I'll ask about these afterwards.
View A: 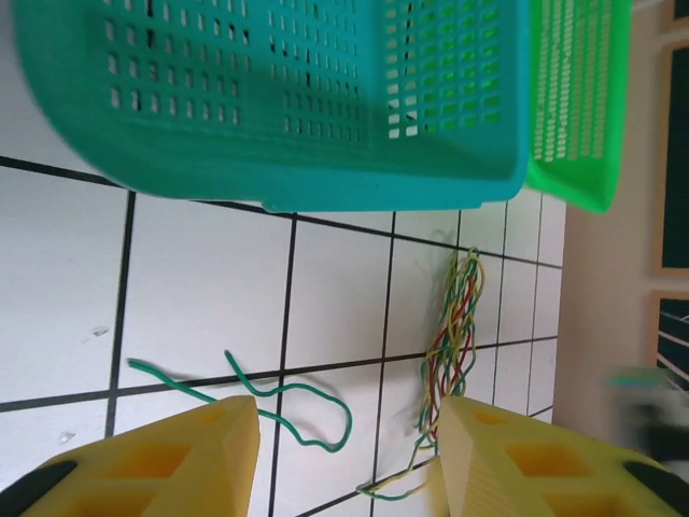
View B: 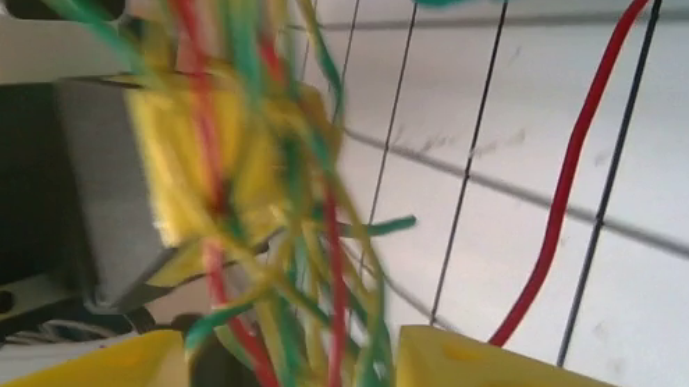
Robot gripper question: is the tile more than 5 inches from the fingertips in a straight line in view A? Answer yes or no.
yes
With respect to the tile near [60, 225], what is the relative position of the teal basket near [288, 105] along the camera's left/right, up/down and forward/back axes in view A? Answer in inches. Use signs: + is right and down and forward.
+3.5, -3.2, +3.2
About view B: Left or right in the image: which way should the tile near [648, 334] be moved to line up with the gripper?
left
